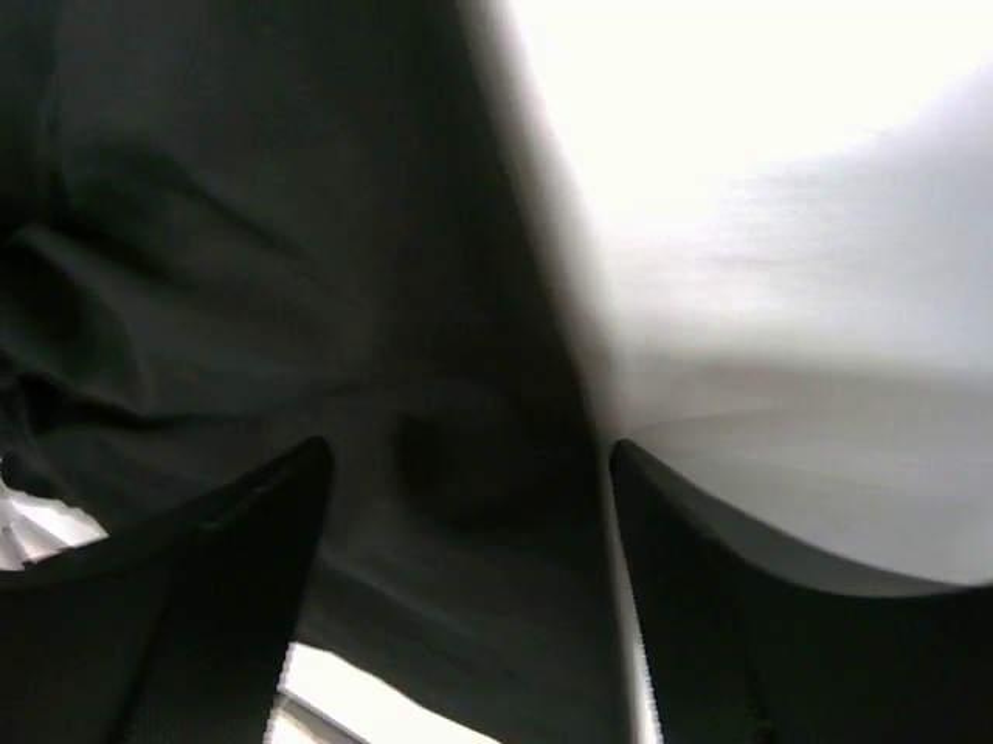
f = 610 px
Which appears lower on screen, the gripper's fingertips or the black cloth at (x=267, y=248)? The gripper's fingertips
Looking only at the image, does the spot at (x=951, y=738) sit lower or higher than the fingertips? Lower
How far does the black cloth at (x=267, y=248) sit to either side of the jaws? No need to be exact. Left by 2 in
